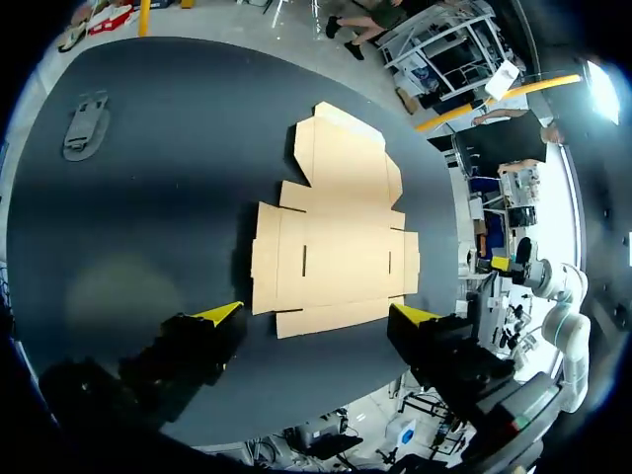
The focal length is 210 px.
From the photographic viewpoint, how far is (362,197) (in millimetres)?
367

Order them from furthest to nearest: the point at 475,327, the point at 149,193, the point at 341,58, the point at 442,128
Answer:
the point at 442,128 > the point at 341,58 > the point at 475,327 > the point at 149,193

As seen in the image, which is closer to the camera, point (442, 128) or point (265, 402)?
point (265, 402)

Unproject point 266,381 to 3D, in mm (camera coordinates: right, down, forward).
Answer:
(-74, 214, 235)

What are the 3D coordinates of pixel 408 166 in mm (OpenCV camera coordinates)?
(231, -167, 479)

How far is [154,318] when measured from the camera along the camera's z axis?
0.172 m

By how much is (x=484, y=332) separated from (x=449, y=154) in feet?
4.697

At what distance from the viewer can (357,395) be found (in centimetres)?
32.5

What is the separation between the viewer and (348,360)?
0.317 m

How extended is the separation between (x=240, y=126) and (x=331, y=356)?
0.381 metres

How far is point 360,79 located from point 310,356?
230.4 centimetres

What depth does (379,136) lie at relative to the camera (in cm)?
42.4

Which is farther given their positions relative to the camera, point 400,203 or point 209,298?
point 400,203

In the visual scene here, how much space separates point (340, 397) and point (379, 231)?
33.3 centimetres

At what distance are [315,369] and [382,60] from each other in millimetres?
3318

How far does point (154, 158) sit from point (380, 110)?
49.7 cm

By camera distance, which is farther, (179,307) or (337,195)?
(337,195)

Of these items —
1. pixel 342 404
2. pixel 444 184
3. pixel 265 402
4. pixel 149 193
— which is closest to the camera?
pixel 149 193

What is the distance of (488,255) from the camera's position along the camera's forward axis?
10.391ft

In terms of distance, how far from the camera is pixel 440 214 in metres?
0.564

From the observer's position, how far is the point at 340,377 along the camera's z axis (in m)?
0.304

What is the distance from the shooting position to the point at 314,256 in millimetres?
299

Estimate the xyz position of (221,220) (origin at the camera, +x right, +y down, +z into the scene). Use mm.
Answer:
(-116, -13, 233)
